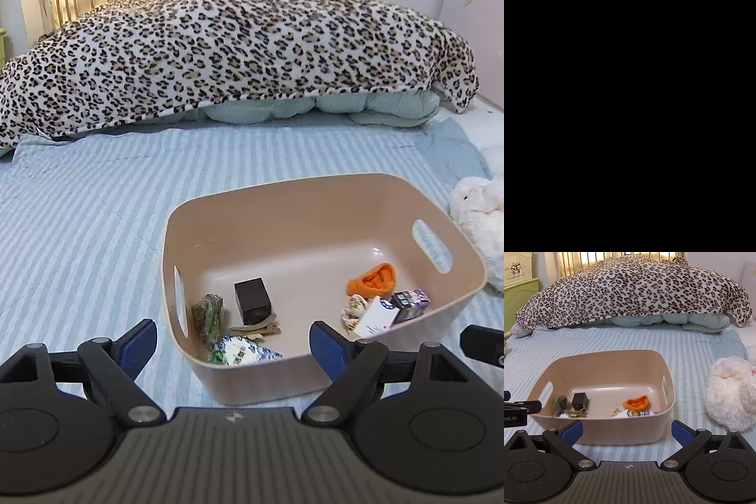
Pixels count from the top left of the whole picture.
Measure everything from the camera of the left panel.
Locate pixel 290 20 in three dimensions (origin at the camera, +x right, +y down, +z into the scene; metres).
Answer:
(0.097, -0.521, 0.537)

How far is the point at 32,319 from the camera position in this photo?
0.32 m

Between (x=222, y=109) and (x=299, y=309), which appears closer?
(x=299, y=309)

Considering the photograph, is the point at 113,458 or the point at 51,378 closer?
the point at 113,458

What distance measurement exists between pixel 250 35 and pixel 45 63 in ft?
1.69

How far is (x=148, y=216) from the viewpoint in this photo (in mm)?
471

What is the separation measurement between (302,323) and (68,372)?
27.2cm

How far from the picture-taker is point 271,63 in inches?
23.99

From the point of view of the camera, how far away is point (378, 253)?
38.4 centimetres

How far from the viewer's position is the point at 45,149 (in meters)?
0.67

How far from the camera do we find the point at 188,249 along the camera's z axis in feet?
1.10

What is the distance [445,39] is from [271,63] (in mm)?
437

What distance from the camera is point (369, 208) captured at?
0.35 m

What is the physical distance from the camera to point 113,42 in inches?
21.03

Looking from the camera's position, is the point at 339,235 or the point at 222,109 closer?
the point at 339,235

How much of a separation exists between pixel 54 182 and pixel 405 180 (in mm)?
673

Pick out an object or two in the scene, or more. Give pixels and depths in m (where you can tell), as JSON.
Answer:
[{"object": "striped blue bedsheet", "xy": [50, 230], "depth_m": 0.452}, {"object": "green packet", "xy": [209, 314], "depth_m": 0.301}, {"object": "dark brown box", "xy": [252, 302], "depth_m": 0.311}, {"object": "white card", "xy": [377, 317]}, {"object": "small printed box", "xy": [409, 304]}]

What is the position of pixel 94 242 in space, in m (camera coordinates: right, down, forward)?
(-0.244, -0.015, 0.427)
